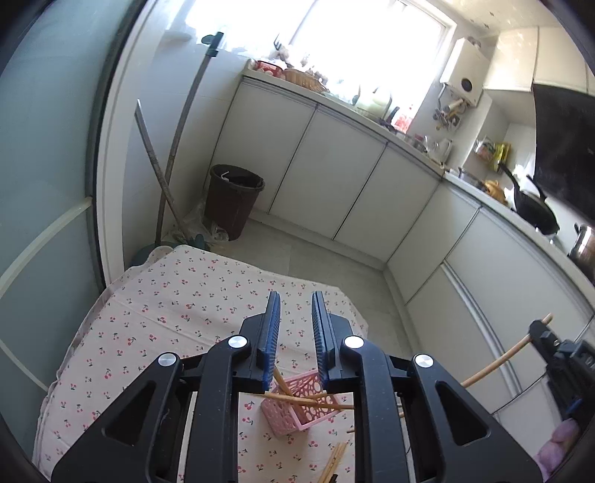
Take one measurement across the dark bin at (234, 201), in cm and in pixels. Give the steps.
Actual span ≈ 21.6 cm
Edge pixels: (208, 189), (251, 211)
Span in the image = √((251 − 208)² + (211 − 189)²) = 48 px
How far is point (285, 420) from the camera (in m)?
0.24
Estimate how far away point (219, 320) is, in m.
0.40
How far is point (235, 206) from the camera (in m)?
0.94
